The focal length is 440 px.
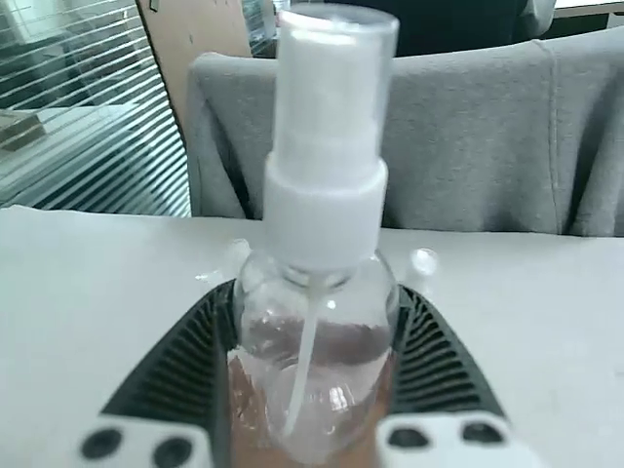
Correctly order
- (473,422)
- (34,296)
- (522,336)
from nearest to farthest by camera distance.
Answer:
(473,422) → (522,336) → (34,296)

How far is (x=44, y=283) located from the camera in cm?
56.3

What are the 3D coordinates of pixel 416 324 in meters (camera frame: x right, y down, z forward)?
(0.025, 0.023, 0.113)

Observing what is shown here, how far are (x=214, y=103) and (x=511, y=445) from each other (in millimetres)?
522

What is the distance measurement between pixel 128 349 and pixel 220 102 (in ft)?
0.965

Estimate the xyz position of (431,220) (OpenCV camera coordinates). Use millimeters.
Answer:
(129, -16, 515)

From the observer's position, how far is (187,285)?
518 millimetres

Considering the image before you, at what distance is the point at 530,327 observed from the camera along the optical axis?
1.291 ft

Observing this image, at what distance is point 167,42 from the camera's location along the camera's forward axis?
0.944 metres

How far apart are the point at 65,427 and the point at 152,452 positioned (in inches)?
15.15

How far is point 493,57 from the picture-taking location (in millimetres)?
388

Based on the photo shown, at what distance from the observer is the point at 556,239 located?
481 mm

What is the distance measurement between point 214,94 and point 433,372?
494 mm

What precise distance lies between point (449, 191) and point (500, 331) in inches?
6.37

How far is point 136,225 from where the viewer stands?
0.653 m

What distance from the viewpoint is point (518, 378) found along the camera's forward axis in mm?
354

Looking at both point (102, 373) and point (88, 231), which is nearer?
point (102, 373)

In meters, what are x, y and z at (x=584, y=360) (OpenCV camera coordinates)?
(0.214, 0.102, 0.358)

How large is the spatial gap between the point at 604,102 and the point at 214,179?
0.452 meters

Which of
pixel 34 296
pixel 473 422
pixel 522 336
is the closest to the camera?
pixel 473 422

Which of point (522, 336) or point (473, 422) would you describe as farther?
point (522, 336)

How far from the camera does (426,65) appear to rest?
41.0 centimetres

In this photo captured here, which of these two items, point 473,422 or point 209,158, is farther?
point 209,158
